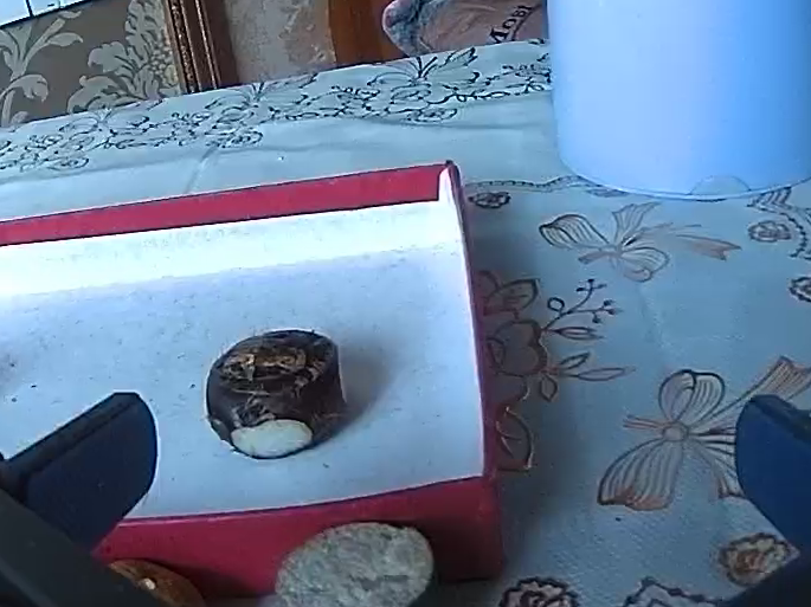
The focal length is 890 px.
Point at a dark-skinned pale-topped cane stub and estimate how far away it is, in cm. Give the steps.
Location: (277, 400)
Endpoints: (207, 402), (340, 386)
Size in pixels = √((340 - 207)² + (402 - 386)²) = 134 px
True size ≈ 4.0 cm
Distance from the camera = focal length · true size / size in pixels = 890 · 4.0 / 134 = 26.6 cm
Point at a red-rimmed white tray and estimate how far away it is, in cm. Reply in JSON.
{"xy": [33, 321], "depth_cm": 34.6}
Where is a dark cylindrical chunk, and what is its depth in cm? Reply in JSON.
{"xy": [349, 582], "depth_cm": 16.8}
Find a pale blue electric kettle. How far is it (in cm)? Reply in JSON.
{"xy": [710, 5], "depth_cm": 36.2}
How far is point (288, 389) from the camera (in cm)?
24.5
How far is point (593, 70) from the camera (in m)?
0.400
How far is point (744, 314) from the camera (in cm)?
28.6
